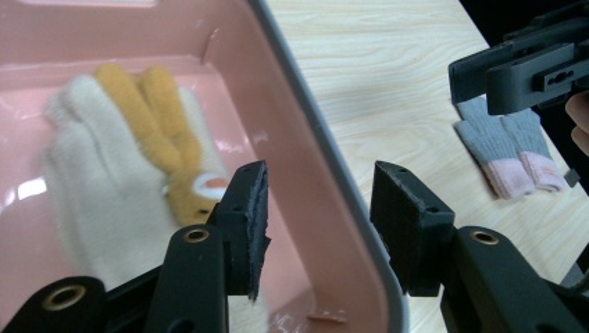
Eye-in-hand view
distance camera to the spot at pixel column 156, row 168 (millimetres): 179
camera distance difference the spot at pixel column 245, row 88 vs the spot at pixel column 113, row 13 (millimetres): 45
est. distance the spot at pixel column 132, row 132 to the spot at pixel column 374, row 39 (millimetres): 336
